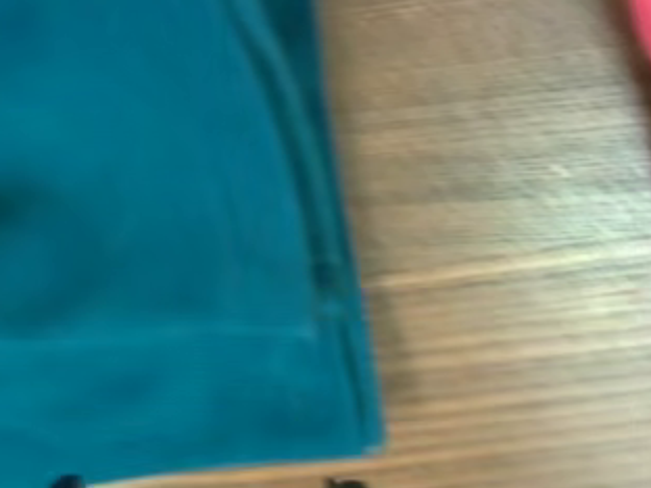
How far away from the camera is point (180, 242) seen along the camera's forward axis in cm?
18.3

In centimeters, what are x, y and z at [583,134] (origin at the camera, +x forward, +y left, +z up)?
(18.0, -6.3, 2.7)

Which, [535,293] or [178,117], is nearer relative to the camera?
[178,117]

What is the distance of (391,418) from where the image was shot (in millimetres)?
226

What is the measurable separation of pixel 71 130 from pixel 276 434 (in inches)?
4.59

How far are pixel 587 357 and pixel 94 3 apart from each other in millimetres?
175

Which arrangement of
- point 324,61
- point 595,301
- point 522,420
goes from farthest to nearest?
point 522,420, point 595,301, point 324,61

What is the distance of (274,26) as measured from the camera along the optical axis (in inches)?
6.16

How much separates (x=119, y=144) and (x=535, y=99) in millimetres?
102

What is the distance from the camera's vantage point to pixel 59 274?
0.18 meters

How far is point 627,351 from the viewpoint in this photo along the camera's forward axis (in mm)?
221

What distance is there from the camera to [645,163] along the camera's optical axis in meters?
0.19

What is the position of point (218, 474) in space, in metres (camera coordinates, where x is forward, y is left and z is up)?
(0.233, 0.038, -0.081)

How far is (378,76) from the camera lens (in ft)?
0.55

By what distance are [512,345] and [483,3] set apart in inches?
4.06

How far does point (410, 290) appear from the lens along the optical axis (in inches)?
7.89

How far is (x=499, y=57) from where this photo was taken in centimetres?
16.7

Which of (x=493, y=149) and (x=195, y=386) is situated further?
(x=195, y=386)

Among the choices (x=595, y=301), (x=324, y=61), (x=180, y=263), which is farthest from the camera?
(x=595, y=301)

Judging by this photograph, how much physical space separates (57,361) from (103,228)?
0.05 m

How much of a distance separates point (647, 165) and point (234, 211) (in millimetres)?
107

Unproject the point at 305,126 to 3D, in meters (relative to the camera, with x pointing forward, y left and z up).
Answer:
(0.170, 0.005, 0.029)

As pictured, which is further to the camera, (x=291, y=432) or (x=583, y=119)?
(x=291, y=432)
